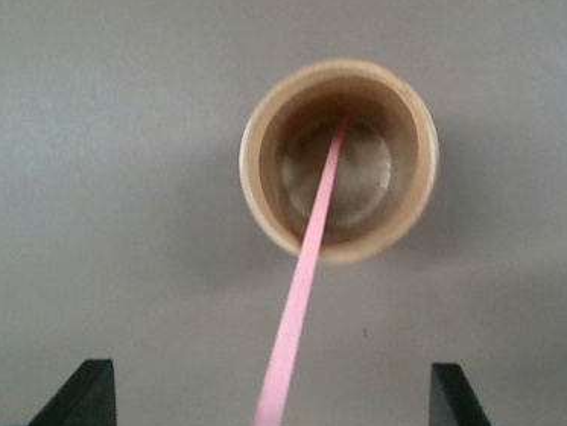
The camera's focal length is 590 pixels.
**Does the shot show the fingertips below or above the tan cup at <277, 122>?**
below

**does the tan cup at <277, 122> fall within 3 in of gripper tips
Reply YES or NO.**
NO

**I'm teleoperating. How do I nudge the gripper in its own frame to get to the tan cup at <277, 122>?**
0.3 in left, 2.6 in up, 5.1 in forward

